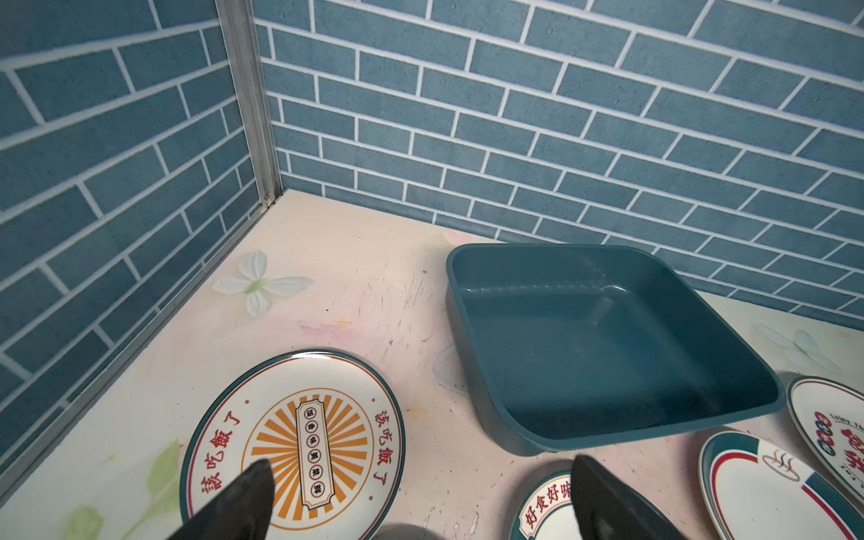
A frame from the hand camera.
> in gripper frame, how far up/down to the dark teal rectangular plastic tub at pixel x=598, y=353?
6.3 inches down.
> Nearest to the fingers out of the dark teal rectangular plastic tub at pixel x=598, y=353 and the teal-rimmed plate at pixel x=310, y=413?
The teal-rimmed plate.
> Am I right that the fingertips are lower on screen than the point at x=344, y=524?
No.
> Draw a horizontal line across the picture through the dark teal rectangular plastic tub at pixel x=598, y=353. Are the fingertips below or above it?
Below.
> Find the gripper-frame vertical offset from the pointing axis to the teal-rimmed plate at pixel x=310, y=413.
5.8 inches down.
